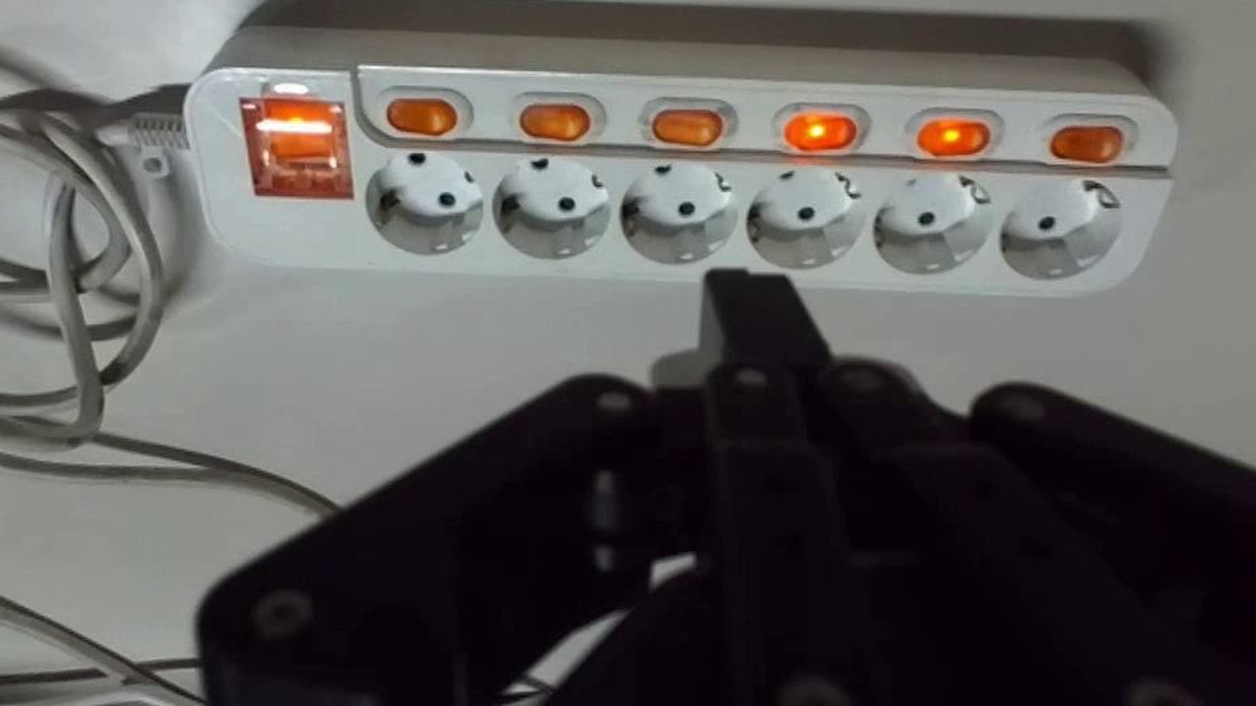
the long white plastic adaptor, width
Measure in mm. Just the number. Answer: 80
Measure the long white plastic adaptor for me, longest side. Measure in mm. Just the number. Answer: 312
